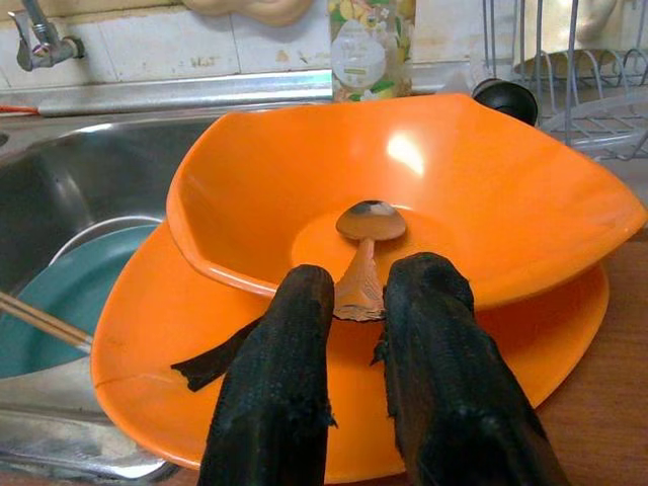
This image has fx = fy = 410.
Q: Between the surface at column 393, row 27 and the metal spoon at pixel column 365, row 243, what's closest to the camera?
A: The metal spoon at pixel column 365, row 243, I think.
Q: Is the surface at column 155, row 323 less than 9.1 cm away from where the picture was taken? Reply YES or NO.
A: NO
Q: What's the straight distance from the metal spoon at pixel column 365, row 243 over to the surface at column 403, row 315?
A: About 12.8 cm.
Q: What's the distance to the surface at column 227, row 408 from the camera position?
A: That's 6.2 cm.
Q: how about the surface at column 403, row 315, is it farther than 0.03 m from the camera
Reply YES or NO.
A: YES
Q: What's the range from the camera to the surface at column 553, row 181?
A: It's 18.4 cm away.
